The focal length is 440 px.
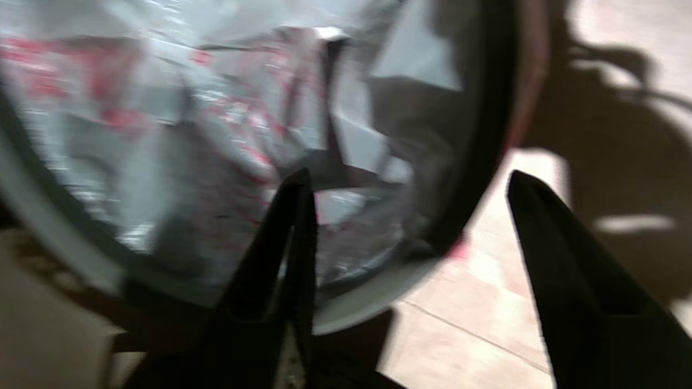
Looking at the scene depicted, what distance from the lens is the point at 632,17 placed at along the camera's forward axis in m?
0.35

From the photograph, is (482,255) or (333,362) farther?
(333,362)

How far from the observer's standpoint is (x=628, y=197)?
401mm

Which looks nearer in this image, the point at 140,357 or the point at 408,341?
the point at 408,341

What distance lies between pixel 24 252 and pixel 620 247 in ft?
2.71

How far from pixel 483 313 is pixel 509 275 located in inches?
2.41

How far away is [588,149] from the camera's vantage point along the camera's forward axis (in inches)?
15.75

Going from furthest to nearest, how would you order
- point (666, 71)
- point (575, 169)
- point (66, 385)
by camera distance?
1. point (66, 385)
2. point (575, 169)
3. point (666, 71)

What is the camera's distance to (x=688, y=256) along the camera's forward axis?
399 mm

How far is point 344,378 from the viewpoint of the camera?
0.58 metres

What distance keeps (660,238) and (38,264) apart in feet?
2.76

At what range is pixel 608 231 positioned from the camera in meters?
0.42

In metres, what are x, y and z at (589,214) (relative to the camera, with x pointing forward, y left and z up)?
(0.421, -0.243, -0.020)

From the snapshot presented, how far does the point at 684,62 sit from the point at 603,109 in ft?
0.23

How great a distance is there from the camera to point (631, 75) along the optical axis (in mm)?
366

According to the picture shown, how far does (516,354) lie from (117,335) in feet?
1.94

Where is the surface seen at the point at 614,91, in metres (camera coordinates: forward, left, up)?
(0.376, -0.241, 0.093)

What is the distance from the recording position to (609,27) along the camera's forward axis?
36.1 cm

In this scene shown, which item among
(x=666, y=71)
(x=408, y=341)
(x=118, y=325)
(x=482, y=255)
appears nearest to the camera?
(x=666, y=71)

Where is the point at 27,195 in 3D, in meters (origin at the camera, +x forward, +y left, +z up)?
(0.213, 0.145, 0.000)

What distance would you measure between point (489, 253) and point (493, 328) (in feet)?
0.33

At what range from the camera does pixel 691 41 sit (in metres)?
0.34
